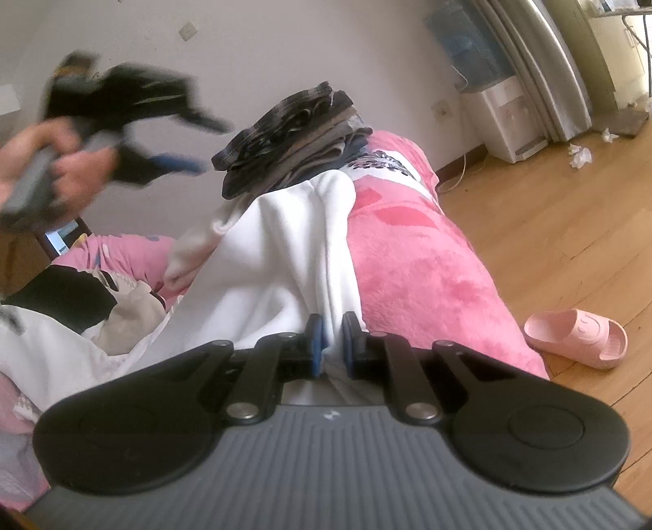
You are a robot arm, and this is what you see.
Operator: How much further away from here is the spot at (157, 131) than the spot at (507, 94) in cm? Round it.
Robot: roughly 36 centimetres
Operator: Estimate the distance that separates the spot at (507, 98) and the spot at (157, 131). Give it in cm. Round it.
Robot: roughly 178 centimetres
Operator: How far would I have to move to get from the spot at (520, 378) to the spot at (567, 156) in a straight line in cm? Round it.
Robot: roughly 137 centimetres
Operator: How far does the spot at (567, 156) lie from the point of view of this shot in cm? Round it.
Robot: roughly 95 centimetres
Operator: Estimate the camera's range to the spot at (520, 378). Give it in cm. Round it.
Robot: roughly 6 centimetres
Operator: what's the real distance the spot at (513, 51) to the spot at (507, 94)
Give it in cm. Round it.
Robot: roughly 21 centimetres
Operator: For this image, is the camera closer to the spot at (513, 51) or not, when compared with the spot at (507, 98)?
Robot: yes
